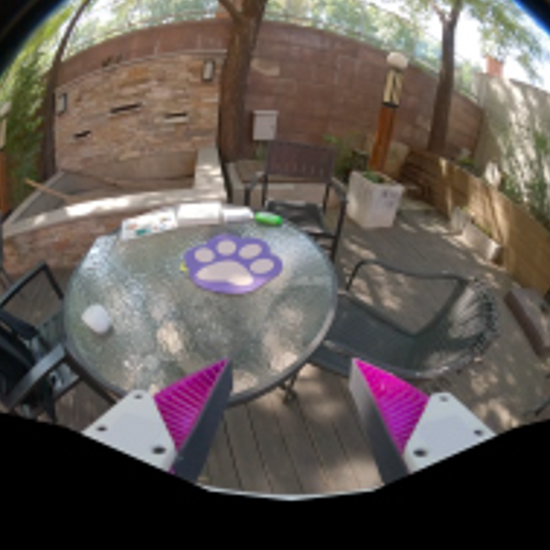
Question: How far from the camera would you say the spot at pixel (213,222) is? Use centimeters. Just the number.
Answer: 85.2

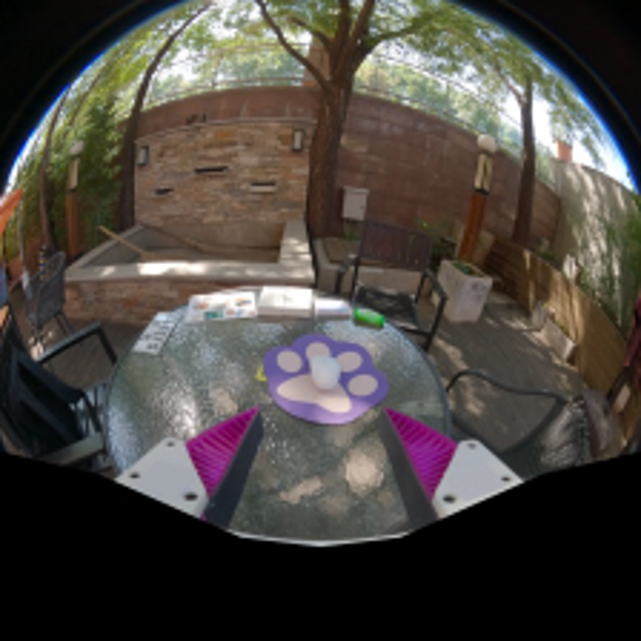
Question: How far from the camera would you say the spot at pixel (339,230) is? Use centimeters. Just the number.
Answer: 343.5

